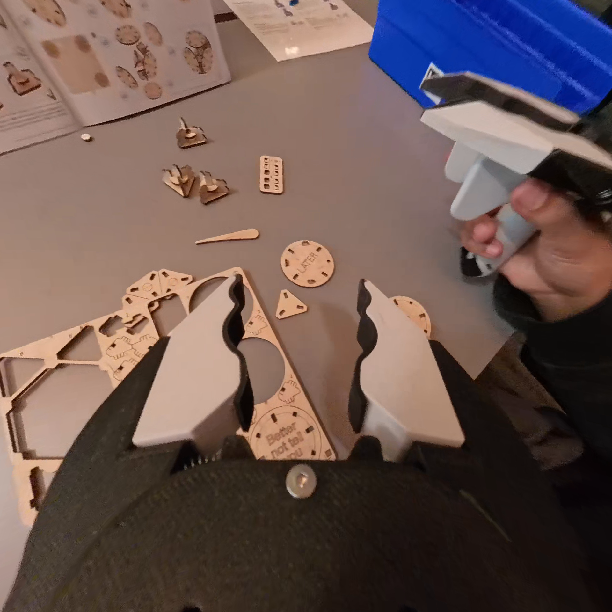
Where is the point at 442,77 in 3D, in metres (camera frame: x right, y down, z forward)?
(0.085, -0.142, 0.160)

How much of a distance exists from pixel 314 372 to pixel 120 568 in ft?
0.60

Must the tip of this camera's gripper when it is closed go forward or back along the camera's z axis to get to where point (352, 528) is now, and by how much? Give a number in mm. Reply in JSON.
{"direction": "back", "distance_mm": 109}

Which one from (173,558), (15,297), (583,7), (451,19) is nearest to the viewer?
(173,558)

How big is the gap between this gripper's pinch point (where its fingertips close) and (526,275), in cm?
19.3

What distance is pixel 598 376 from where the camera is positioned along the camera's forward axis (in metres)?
0.21

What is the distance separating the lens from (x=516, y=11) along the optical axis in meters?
0.39

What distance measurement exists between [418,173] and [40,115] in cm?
40.7

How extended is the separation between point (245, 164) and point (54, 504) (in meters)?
0.31

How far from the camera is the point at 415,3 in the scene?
322 millimetres

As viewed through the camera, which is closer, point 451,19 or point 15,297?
point 15,297

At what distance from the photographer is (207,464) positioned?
52 millimetres

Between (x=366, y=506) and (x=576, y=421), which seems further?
(x=576, y=421)

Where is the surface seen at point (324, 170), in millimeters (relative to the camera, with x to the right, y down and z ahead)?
(22, -162, 306)

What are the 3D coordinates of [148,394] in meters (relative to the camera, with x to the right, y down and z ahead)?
(-0.044, 0.025, 0.071)

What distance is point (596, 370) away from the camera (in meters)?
0.21

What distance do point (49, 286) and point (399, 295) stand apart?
306 millimetres

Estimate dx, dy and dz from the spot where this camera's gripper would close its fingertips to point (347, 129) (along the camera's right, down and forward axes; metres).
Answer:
(0.055, -0.219, 0.187)

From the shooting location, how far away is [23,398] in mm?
178

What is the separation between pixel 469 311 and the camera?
26.3 centimetres

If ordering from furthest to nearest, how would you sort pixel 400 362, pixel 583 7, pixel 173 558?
pixel 583 7, pixel 400 362, pixel 173 558

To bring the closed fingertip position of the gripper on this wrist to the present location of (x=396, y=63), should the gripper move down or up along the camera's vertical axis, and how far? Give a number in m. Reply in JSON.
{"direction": "up", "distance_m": 0.345}

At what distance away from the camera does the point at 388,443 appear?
6.8cm

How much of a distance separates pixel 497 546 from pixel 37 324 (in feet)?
0.94

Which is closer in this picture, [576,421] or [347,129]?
[576,421]

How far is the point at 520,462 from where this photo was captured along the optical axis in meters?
0.06

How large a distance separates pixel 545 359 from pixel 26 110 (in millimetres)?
534
